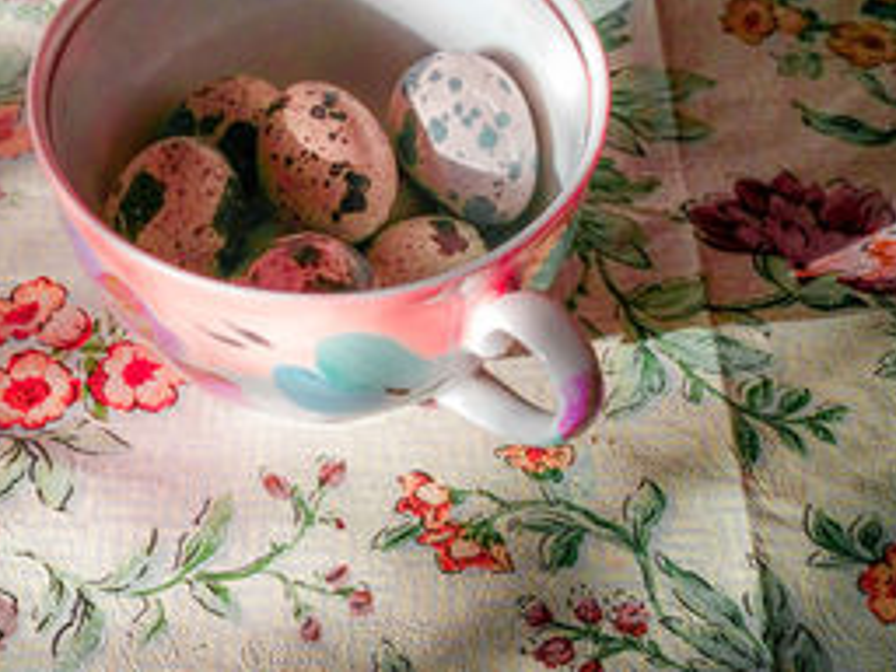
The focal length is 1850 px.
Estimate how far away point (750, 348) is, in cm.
33.4
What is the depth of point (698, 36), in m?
0.387
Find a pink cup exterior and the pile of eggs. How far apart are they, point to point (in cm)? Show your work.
Pink cup exterior: pixel (295, 327), depth ≈ 27.7 cm
Pile of eggs: pixel (334, 180), depth ≈ 31.9 cm
Gap across the image ≈ 2.2 cm
Depth gap = 31.9 - 27.7 = 4.2 cm
Total distance = sqrt(gap across the image^2 + depth gap^2) = sqrt(2.2^2 + 4.2^2) = 4.7 cm
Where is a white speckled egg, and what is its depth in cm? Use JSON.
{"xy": [467, 134], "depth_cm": 32.1}
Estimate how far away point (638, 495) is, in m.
0.315
